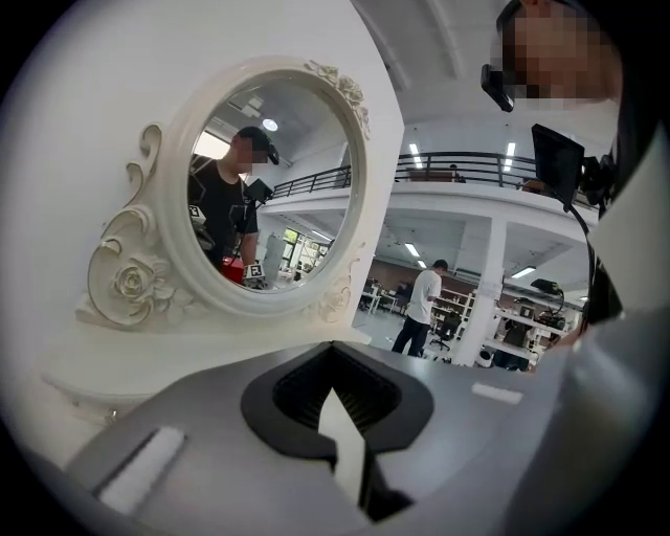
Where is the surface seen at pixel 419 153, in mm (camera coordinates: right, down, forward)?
(1777, -2260, 2558)

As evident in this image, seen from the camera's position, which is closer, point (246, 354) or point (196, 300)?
point (196, 300)

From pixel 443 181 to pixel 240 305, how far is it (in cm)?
324.8

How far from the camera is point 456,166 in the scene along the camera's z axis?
2.177 m

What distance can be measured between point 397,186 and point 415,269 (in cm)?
355.9

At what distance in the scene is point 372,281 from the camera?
223.22 inches

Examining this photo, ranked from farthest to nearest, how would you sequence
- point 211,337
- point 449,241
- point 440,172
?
point 449,241, point 440,172, point 211,337

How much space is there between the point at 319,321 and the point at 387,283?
5.463 m

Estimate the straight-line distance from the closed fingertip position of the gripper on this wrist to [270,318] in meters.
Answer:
0.298

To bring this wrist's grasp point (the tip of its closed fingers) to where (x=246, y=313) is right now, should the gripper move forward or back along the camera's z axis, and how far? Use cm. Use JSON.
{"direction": "forward", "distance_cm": 18.5}

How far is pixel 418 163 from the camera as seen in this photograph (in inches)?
101.76

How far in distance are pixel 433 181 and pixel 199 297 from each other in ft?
9.959

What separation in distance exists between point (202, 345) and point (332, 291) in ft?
1.215

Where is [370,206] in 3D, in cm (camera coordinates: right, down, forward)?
(14.5, -21.8, 56.0)

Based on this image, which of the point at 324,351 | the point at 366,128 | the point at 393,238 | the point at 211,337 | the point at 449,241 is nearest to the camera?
the point at 324,351

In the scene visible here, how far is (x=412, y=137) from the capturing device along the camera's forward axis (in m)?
3.358

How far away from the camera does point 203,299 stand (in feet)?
0.770

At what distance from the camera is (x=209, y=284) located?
0.763 feet

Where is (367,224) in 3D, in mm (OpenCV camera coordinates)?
(141, -156, 585)

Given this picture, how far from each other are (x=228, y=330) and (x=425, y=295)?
6.617ft

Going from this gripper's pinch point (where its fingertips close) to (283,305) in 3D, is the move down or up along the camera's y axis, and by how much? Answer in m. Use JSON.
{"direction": "down", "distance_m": 0.041}

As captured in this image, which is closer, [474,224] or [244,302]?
[244,302]

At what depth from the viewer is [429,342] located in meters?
3.971

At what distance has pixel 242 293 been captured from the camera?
28.5cm

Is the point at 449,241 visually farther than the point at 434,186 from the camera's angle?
Yes

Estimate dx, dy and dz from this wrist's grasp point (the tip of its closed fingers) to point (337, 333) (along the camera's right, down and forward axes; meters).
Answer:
(0.015, 0.179, 0.405)

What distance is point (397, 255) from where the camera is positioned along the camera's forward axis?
507.9cm
